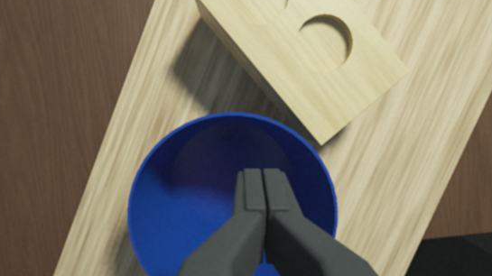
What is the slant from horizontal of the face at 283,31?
approximately 0 degrees
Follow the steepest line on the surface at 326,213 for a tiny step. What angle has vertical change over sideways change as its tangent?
approximately 85 degrees
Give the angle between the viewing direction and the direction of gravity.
approximately 7 degrees
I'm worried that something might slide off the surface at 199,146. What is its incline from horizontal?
approximately 0 degrees
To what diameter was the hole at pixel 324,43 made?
approximately 1.6 inches
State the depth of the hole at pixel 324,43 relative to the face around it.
approximately 0.3 inches
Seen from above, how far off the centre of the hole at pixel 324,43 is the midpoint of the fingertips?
approximately 3.6 inches
